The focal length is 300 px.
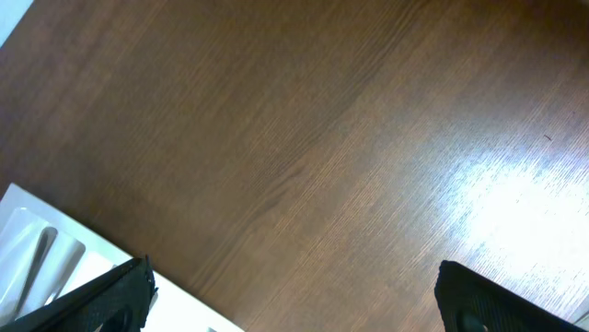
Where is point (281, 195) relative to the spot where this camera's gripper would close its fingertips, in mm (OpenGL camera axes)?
(-13, -5, -287)

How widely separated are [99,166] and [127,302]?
14.76 inches

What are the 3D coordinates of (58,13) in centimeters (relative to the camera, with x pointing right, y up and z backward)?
(-30.8, 19.9, -39.0)

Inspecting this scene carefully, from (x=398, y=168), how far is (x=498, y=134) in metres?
0.13

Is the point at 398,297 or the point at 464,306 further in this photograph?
the point at 398,297

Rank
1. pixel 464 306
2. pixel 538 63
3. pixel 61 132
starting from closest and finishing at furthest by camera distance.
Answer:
pixel 464 306 < pixel 538 63 < pixel 61 132

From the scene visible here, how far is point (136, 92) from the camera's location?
15.27 inches

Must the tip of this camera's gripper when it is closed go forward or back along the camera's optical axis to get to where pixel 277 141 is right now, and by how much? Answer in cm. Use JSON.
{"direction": "forward", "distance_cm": 28.7}

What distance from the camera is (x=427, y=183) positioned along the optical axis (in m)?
0.38

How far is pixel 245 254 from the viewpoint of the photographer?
38.5 centimetres

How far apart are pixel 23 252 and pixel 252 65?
383mm

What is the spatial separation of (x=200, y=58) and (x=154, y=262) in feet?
0.89

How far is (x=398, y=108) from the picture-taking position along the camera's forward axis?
37.4cm

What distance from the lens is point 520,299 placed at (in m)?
0.07

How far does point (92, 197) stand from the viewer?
0.39 m

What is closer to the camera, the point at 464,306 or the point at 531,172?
the point at 464,306

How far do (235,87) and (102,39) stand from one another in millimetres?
188

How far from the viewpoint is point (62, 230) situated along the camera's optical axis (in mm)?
353

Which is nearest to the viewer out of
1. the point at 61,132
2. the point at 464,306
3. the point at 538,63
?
the point at 464,306

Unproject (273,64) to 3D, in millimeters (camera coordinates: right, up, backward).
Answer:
(-23, 128, -380)

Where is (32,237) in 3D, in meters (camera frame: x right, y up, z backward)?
(-0.338, -0.094, -0.385)

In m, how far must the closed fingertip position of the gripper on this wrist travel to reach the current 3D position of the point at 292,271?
0.31

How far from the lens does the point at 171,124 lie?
38.7 centimetres

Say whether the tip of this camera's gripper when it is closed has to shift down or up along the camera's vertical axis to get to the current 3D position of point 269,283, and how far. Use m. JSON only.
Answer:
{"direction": "down", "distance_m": 0.118}

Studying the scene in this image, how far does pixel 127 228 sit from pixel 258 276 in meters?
0.18

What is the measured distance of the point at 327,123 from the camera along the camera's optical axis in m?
0.38
